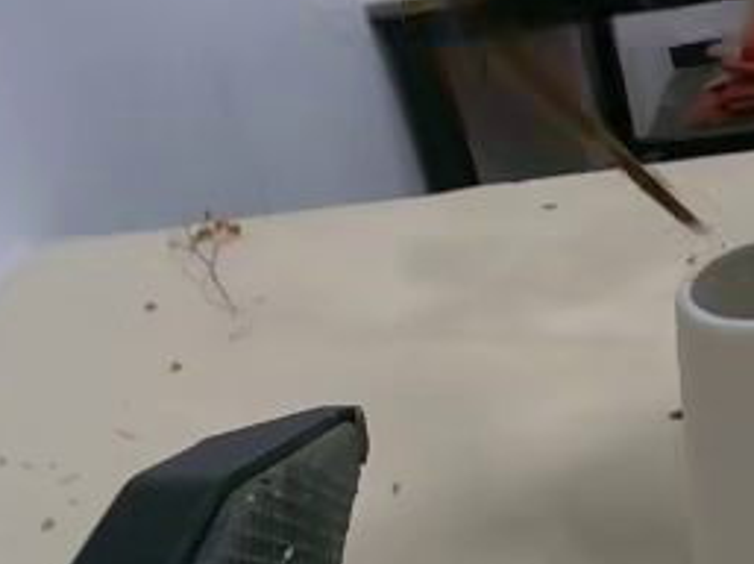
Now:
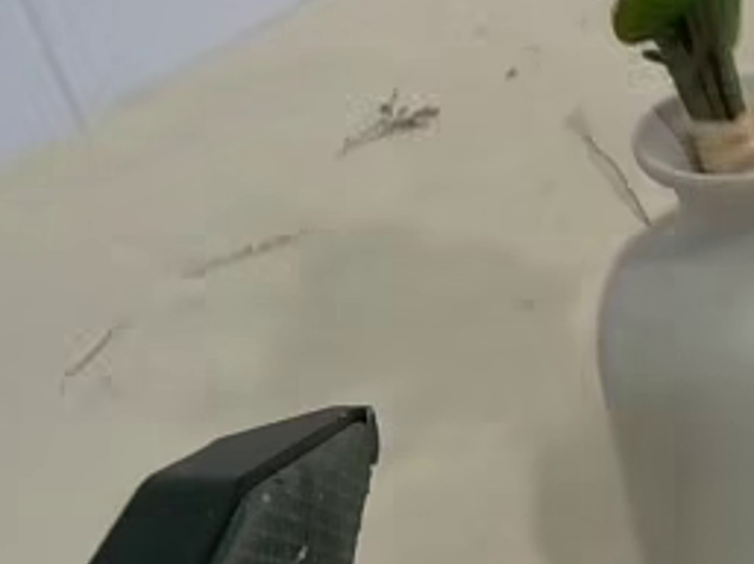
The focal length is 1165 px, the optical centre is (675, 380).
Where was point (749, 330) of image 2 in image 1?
out of view
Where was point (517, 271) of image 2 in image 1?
out of view
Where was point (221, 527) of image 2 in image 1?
on the gripper
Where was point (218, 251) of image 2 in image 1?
out of view
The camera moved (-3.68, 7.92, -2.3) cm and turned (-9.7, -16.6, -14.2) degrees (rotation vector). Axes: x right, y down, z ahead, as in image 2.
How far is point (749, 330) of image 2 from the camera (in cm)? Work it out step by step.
In image 1: out of view, so can't triangulate
Estimated depth ≈ 20.4 cm
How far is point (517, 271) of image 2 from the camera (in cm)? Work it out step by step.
In image 1: out of view, so can't triangulate
Estimated depth ≈ 43.7 cm
